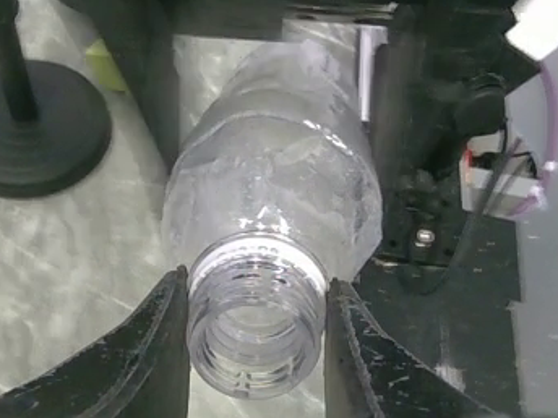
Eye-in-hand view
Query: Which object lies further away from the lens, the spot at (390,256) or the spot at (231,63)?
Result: spot at (231,63)
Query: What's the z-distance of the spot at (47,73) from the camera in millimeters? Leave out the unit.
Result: 446
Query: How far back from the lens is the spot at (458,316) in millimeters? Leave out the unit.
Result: 423
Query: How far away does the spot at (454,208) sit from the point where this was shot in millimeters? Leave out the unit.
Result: 457
